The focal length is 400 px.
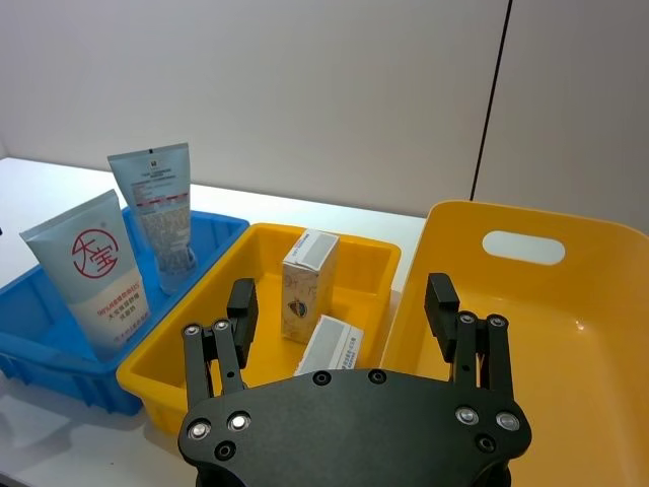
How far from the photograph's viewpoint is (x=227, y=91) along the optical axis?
577 mm

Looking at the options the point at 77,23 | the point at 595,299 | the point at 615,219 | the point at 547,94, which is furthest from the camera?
the point at 77,23

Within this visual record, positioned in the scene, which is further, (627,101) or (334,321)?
(627,101)

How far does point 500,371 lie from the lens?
0.445 ft

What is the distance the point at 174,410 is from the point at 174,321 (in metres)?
0.08

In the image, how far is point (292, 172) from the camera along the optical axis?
2.036 feet

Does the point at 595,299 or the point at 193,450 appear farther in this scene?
the point at 595,299

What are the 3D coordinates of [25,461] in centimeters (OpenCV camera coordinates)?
(-23.2, 17.0, 30.6)

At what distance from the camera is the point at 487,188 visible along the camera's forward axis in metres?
0.53

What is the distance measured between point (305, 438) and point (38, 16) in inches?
30.48

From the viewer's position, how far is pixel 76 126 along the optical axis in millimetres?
706

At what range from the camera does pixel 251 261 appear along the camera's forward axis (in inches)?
17.73

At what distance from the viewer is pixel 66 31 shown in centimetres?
60.5

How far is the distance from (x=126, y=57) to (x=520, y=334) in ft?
2.14

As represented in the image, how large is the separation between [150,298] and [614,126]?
56.0 cm

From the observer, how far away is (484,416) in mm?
108

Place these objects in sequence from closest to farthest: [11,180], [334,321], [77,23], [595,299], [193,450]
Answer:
1. [193,450]
2. [334,321]
3. [595,299]
4. [77,23]
5. [11,180]

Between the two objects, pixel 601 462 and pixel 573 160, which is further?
pixel 573 160

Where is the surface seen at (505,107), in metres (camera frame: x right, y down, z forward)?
(0.214, -0.160, 0.471)

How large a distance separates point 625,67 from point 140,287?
20.87 inches

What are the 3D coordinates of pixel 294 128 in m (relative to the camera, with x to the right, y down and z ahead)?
(-0.045, -0.164, 0.576)

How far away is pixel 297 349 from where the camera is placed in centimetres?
39.0

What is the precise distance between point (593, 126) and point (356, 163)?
0.29 m
